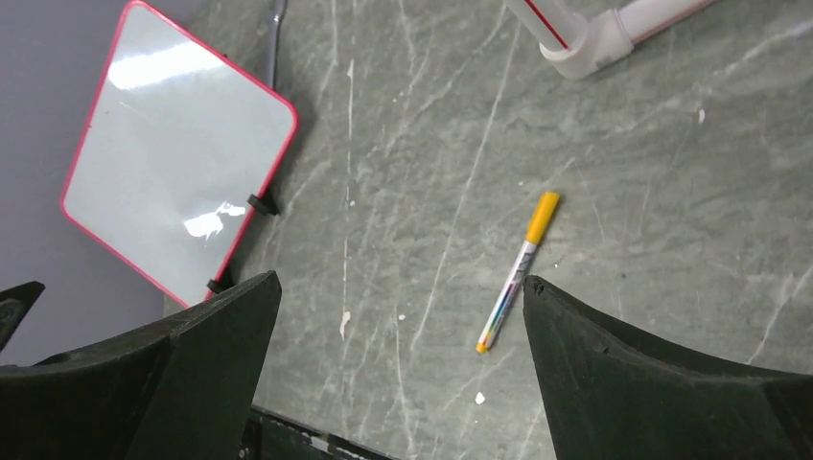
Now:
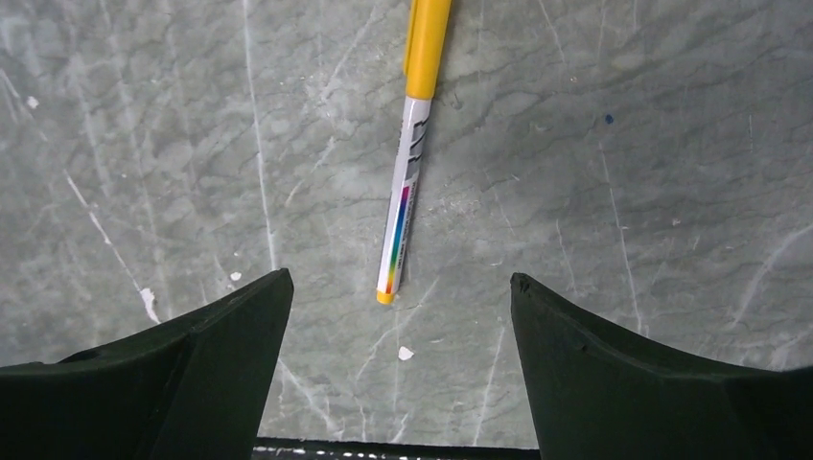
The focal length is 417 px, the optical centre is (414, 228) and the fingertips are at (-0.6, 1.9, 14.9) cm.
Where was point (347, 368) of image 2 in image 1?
[440, 400]
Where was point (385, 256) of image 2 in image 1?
[489, 320]
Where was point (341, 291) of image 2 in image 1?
[457, 342]
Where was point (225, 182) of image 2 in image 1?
[421, 262]
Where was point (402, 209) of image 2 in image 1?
[506, 295]
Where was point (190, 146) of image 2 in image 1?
[413, 239]
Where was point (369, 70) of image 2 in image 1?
[511, 225]
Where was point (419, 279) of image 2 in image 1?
[504, 345]
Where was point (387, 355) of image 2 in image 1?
[468, 396]
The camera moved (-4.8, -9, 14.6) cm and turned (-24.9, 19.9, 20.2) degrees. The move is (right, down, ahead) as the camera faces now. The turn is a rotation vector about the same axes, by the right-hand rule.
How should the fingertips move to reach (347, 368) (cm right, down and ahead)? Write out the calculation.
In image 1: (440, 400)
Lens distortion: small
Corrected for the turn = (440, 400) rotated by (24.9, -19.9, -20.2) degrees = (321, 220)
Disparity in y = 220 - 368 = -148 px
Pixels from centre = 220 - 228 = -8 px
Depth = (focal length × move down - pixels from centre × move ahead) / disparity = (417 × (-9) - (-8) × 14.6) / (-148) = (-3753 - (-116.8)) / (-148) = -3636.2 / (-148) = 24.6 cm
Right of the camera = (x - centre x) × depth / focal length = (347 - 414) × 24.6 / 417 = -4.0 cm
Down from the camera = (y - centre y) × depth / focal length = (368 - 228) × 24.6 / 417 = 8.3 cm
Offset = (right, down, depth) - fingertips = (-4.0, 8.3, 24.6) - (-0.6, 1.9, 14.9) = (-3.4, 6.4, 9.7) cm
Between the fingers? no
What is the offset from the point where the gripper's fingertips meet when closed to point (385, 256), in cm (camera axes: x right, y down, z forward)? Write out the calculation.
In image 1: (489, 320)
Lens distortion: small
Corrected for the turn = (489, 320) rotated by (24.9, -19.9, -20.2) degrees = (338, 132)
Disparity in y = 132 - 256 = -124 px
Pixels from centre = 132 - 228 = -96 px
Depth = (focal length × move down - pixels from centre × move ahead) / disparity = (417 × (-9) - (-96) × 14.6) / (-124) = (-3753 - (-1401.6)) / (-124) = -2351.4 / (-124) = 19.0 cm
Right of the camera = (x - centre x) × depth / focal length = (385 - 414) × 19.0 / 417 = -1.3 cm
Down from the camera = (y - centre y) × depth / focal length = (256 - 228) × 19.0 / 417 = 1.3 cm
Offset = (right, down, depth) - fingertips = (-1.3, 1.3, 19.0) - (-0.6, 1.9, 14.9) = (-0.7, -0.6, 4.1) cm
Between the fingers? no
